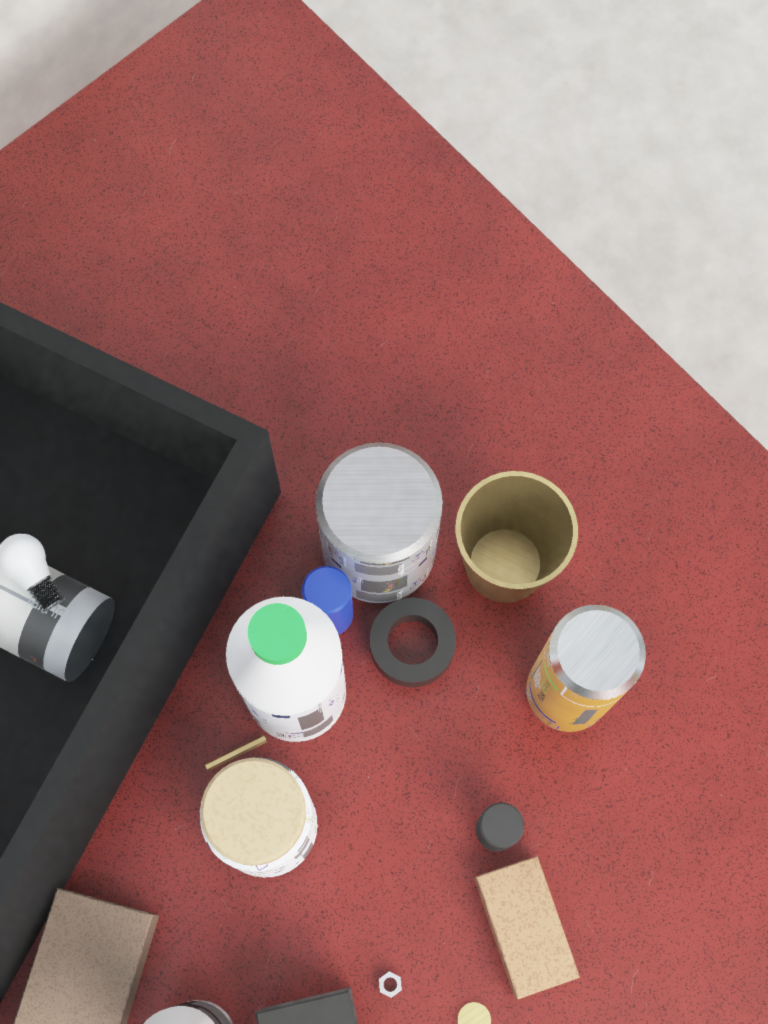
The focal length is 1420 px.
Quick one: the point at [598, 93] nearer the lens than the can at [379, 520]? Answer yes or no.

No.

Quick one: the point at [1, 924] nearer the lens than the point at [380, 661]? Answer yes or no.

Yes.

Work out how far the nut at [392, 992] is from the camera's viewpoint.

Approximately 33.4 in.

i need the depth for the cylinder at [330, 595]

Approximately 33.6 in.

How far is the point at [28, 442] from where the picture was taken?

Approximately 37.4 in.

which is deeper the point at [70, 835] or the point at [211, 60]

The point at [211, 60].

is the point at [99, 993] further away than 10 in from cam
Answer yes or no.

Yes.

